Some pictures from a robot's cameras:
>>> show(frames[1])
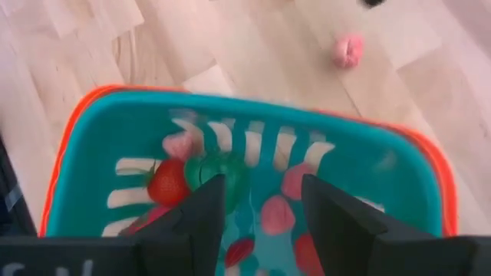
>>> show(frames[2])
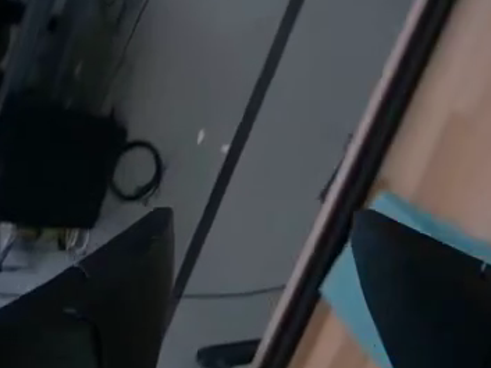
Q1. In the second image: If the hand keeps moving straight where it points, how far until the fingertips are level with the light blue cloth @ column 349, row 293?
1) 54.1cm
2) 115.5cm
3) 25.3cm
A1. 3

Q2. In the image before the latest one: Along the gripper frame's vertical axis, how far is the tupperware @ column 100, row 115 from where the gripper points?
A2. Up 1.6cm.

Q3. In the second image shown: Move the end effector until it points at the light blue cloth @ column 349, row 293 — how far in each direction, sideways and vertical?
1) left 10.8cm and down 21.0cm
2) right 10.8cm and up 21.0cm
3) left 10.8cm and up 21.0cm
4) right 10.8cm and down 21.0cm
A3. 4

